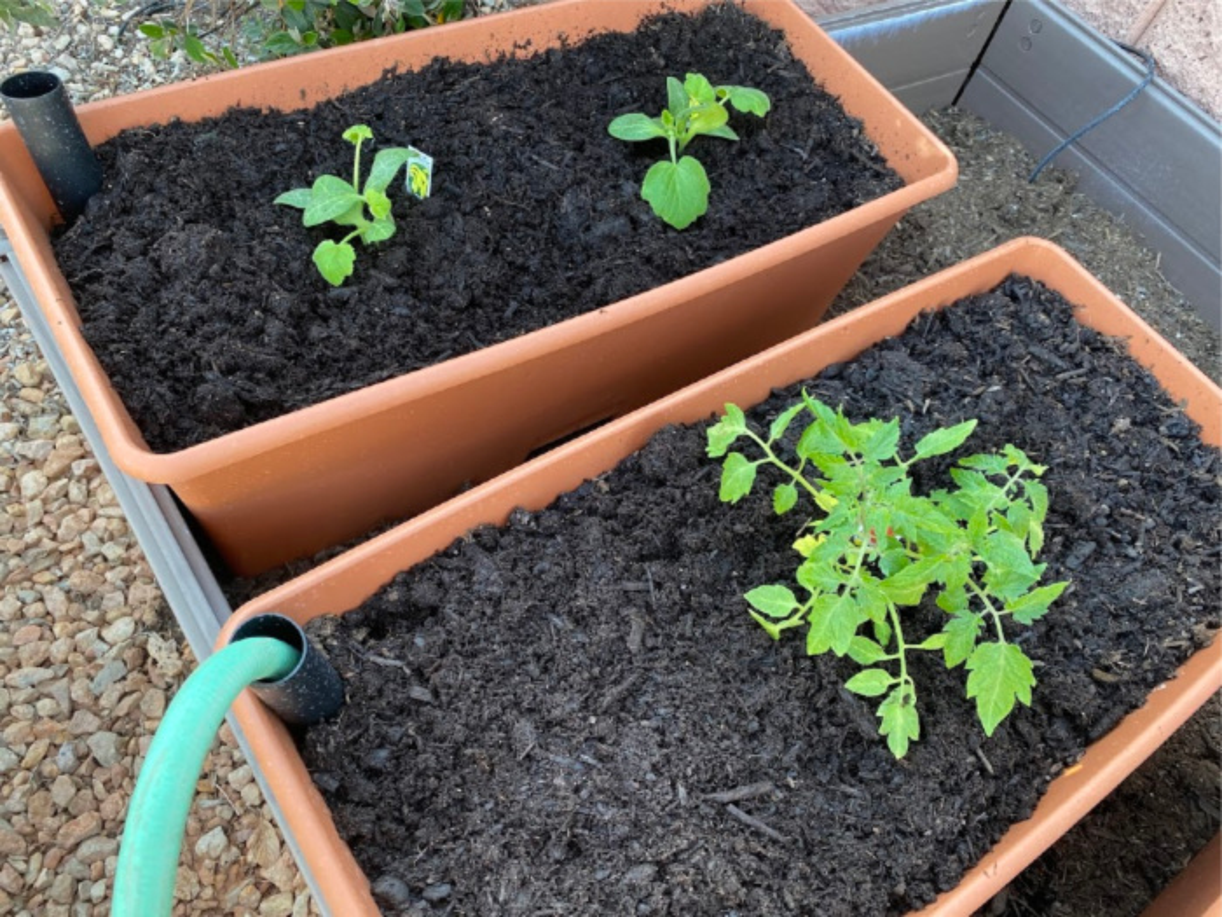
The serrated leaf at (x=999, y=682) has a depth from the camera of 83cm.
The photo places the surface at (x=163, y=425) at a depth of 96cm.
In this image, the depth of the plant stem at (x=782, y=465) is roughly 91cm.
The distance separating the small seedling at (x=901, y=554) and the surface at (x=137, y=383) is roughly 54cm.
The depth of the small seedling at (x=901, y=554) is 89cm.
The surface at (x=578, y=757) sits 86cm from the camera.
